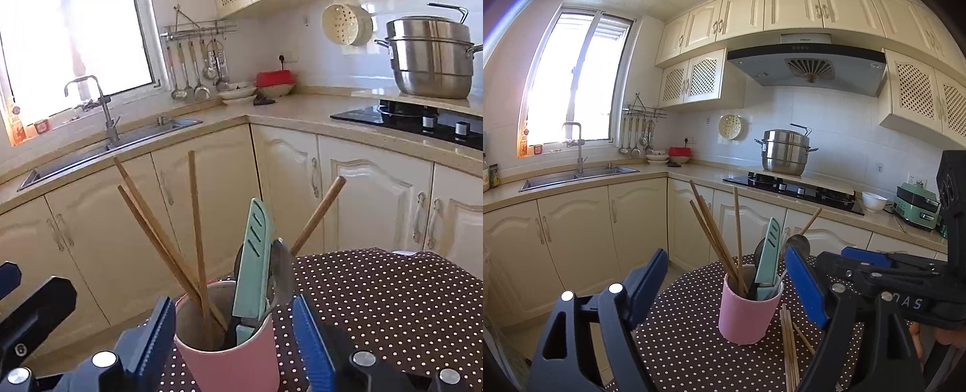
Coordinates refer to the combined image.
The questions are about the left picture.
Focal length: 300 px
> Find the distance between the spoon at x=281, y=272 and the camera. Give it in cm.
18.6
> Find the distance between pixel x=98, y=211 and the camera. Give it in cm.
102.4
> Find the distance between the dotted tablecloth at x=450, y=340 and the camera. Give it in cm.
24.5
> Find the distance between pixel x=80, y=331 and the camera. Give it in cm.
109.4
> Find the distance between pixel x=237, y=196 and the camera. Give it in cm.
132.1
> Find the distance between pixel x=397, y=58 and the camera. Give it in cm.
75.1
